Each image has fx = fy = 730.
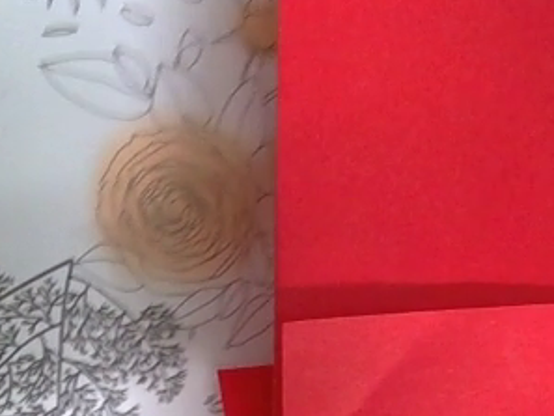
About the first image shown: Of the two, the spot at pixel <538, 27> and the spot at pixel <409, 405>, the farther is the spot at pixel <538, 27>.
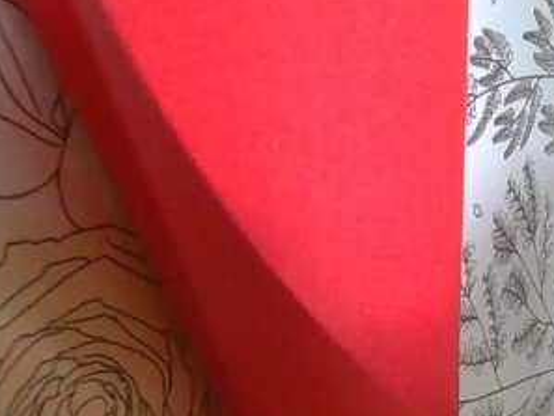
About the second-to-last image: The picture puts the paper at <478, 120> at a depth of 6.5 in.
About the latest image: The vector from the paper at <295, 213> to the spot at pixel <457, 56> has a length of 1.6 in.
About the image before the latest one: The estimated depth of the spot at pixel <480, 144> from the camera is 6.4 in.
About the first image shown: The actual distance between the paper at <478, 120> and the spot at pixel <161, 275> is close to 3.2 in.
